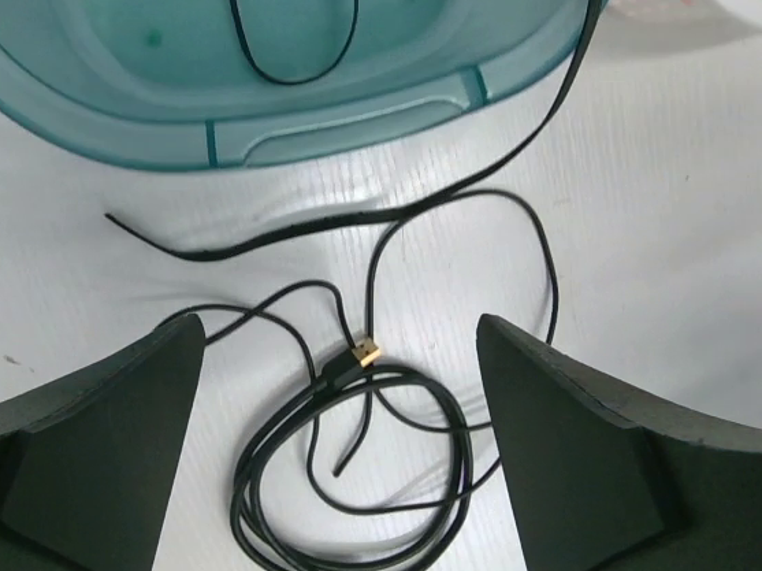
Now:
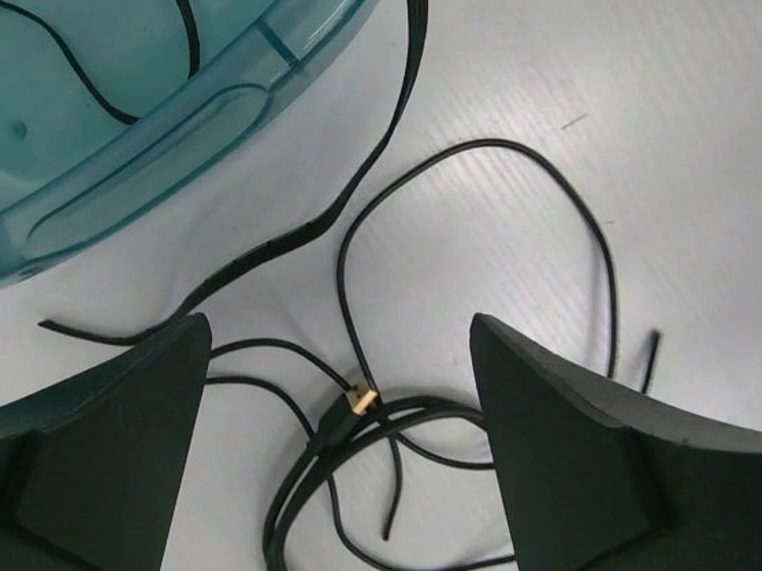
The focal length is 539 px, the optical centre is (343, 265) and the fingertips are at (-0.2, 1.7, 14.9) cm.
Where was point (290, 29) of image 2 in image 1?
[493, 78]
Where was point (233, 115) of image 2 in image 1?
[427, 118]
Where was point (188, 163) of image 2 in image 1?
[368, 135]
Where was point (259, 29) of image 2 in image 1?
[473, 71]
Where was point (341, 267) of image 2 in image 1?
[380, 249]
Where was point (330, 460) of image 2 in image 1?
[319, 403]
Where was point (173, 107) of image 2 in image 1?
[389, 97]
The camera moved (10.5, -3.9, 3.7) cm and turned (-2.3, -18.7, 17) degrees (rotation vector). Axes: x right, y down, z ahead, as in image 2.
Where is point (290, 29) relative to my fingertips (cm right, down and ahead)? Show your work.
Match in image 1: (493, 78)
Lens distortion: small
With the camera's turn undone = (493, 78) rotated by (2.3, 18.7, -17) degrees = (631, -46)
Parallax in x = 631 - 290 = 341 px
Pixels from centre = 631 - 343 = 288 px
Depth = (focal length × move right - pixels from centre × move ahead) / parallax = (539 × 10.5 - 288 × 3.7) / 341 = (5659.5 - 1065.6) / 341 = 4593.9 / 341 = 13.5 cm
Right of the camera = (x - centre x) × depth / focal length = (290 - 343) × 13.5 / 539 = -1.3 cm
Down from the camera = (y - centre y) × depth / focal length = (29 - 265) × 13.5 / 539 = -5.9 cm
Offset = (right, down, depth) - fingertips = (-1.3, -5.9, 13.5) - (-0.2, 1.7, 14.9) = (-1.1, -7.6, -1.4) cm
Between the fingers? no
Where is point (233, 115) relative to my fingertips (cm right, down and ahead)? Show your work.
Match in image 1: (427, 118)
Lens distortion: small
With the camera's turn undone = (427, 118) rotated by (2.3, 18.7, -17) degrees = (565, 31)
Parallax in x = 565 - 233 = 332 px
Pixels from centre = 565 - 343 = 222 px
Depth = (focal length × move right - pixels from centre × move ahead) / parallax = (539 × 10.5 - 222 × 3.7) / 332 = (5659.5 - 821.4) / 332 = 4838.1 / 332 = 14.6 cm
Right of the camera = (x - centre x) × depth / focal length = (233 - 343) × 14.6 / 539 = -3.0 cm
Down from the camera = (y - centre y) × depth / focal length = (115 - 265) × 14.6 / 539 = -4.1 cm
Offset = (right, down, depth) - fingertips = (-3.0, -4.1, 14.6) - (-0.2, 1.7, 14.9) = (-2.8, -5.8, -0.3) cm
Between the fingers? no
